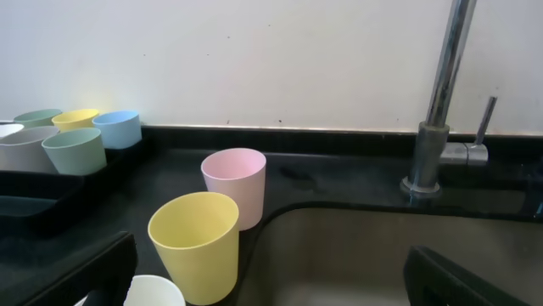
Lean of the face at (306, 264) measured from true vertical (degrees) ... 88
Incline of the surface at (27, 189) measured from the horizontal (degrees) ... 87
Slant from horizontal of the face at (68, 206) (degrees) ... 86
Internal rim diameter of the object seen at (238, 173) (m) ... 0.067
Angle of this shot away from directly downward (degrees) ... 63
